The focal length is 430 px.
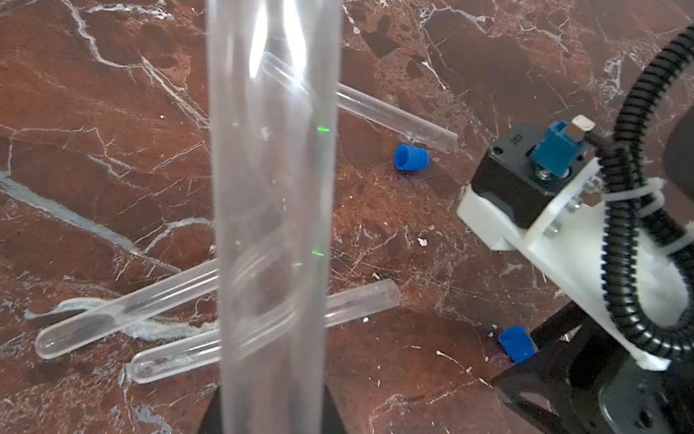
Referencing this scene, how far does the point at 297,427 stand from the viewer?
0.075m

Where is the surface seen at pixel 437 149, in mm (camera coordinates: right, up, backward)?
(63, 48, -330)

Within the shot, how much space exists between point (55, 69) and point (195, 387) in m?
0.190

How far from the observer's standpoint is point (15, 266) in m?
0.199

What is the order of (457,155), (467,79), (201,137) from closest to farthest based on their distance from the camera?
(201,137), (457,155), (467,79)

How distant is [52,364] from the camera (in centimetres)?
19.7

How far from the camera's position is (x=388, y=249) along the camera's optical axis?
29.0cm

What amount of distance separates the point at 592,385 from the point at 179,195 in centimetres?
20.5

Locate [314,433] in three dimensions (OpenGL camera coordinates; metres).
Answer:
(-0.006, -0.033, -0.077)

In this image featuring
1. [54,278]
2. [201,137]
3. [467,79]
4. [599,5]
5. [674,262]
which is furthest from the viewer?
[599,5]

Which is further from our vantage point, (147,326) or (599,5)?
(599,5)

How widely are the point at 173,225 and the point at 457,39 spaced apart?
10.87 inches

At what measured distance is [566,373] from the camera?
203 mm

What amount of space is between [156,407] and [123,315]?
0.044 meters

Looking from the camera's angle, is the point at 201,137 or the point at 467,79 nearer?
the point at 201,137

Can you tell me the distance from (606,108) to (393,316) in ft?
0.931

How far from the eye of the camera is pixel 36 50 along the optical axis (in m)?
0.228

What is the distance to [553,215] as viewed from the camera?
0.192 metres

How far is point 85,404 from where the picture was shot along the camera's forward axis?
0.655 ft

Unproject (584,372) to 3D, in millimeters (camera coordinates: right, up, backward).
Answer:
(92, -56, -203)

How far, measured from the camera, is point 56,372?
0.647 ft

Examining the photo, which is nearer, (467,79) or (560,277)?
(560,277)
